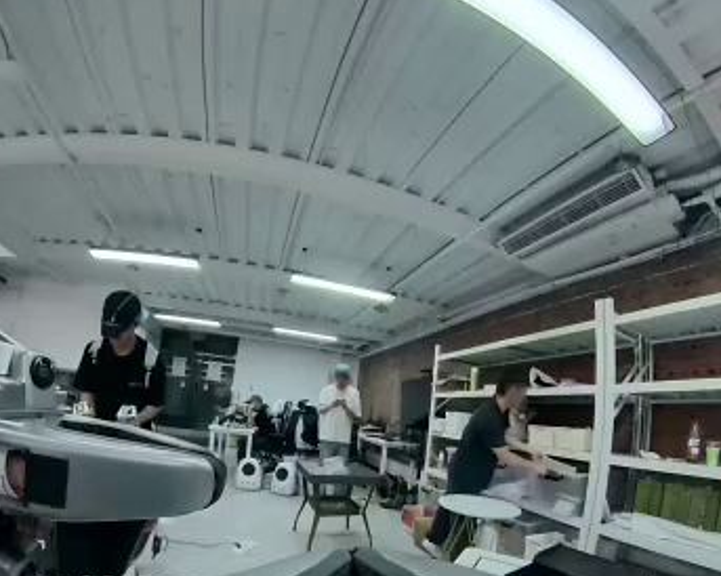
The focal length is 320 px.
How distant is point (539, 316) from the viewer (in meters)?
3.136

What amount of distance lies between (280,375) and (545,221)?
4.865 metres

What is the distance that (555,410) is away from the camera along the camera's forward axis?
8.127ft

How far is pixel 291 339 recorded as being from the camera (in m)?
5.921

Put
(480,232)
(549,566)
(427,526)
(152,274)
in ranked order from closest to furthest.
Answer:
(549,566), (427,526), (480,232), (152,274)

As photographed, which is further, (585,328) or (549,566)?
(585,328)

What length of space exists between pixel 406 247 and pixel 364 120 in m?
1.645

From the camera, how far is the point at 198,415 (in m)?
5.264

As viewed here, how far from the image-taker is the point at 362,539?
2.207m

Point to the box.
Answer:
[610,574]

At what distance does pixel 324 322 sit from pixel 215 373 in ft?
7.610

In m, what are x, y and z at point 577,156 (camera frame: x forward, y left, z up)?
(1.912, -1.375, 0.932)

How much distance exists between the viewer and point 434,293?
4578 mm

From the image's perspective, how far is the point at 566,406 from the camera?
2.401 metres

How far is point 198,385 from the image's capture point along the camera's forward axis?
5.430 metres

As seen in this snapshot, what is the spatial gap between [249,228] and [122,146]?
1507mm

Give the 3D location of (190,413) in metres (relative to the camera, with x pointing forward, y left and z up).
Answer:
(5.261, 3.290, -2.217)

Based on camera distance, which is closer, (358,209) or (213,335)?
(358,209)
